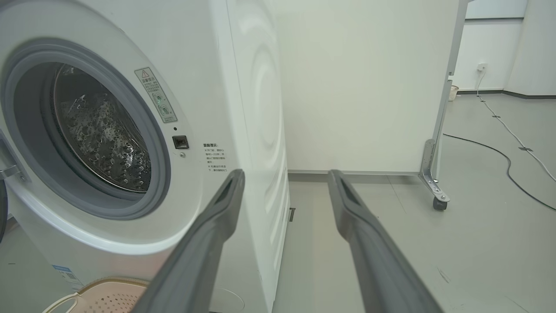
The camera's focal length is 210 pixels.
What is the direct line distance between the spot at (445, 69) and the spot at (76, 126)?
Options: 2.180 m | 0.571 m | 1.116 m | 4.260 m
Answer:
1.116 m
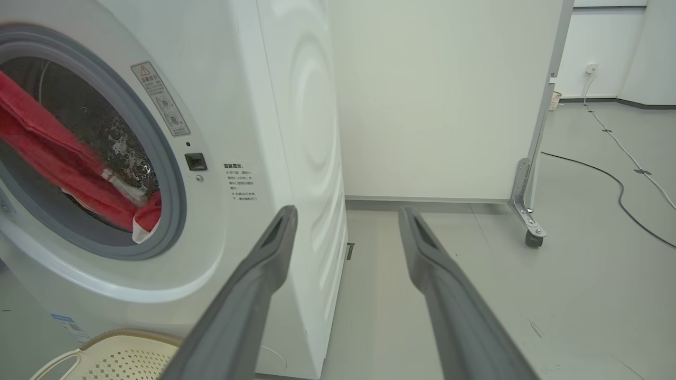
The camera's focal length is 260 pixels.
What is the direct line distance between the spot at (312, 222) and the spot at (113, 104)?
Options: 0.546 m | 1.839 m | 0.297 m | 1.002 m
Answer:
0.297 m
